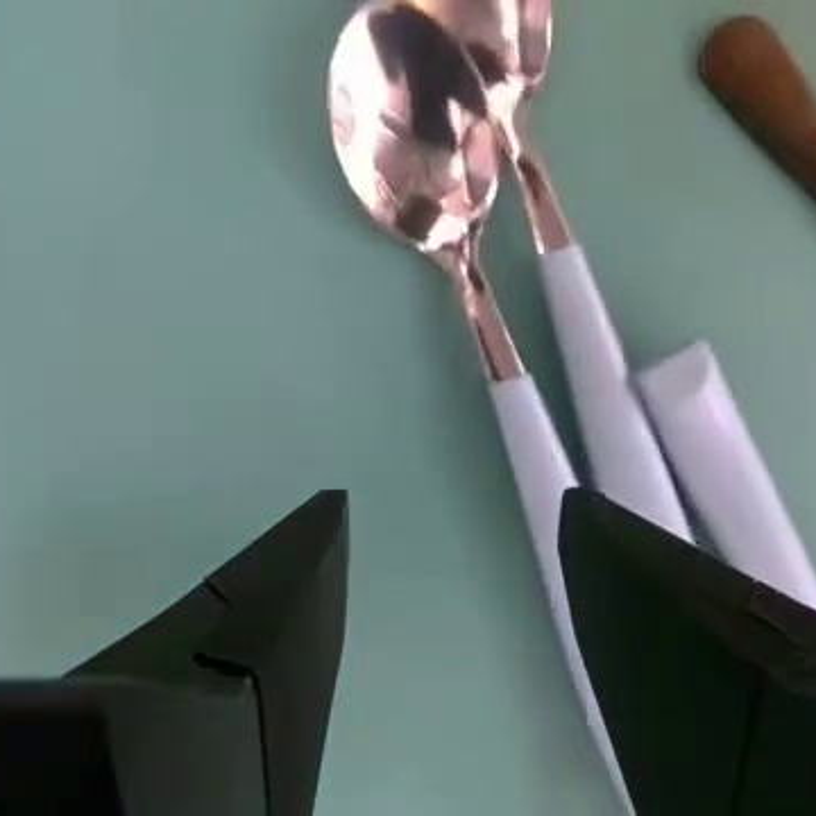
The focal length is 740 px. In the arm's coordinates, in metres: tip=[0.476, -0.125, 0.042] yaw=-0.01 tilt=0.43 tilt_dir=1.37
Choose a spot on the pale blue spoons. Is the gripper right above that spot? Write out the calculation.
Pale blue spoons: pixel (529, 438)
Spot straight below the gripper: (437, 511)
Error right in the image ≈ 0.017 m
Error up in the image ≈ 0.014 m
Image right, in the arm's axes = (cos(yaw), sin(yaw)) = (cos(-0.01), sin(-0.01)) = (1.000, -0.010)
Image up, in the arm's axes = (-sin(yaw), cos(yaw)) = (0.010, 1.000)
Move = error right × image right + error up × image up = 0.017 × (1.000, -0.010) + 0.014 × (0.010, 1.000) = (0.017, 0.014) m
Target = tip + move = (0.476, -0.125) + (0.017, 0.014) = (0.493, -0.111) m
Length of the move = √(0.017² + 0.014²) = 0.022 m
Lined up (within 0.02 m)? 0.022 ≥ 0.02, so no
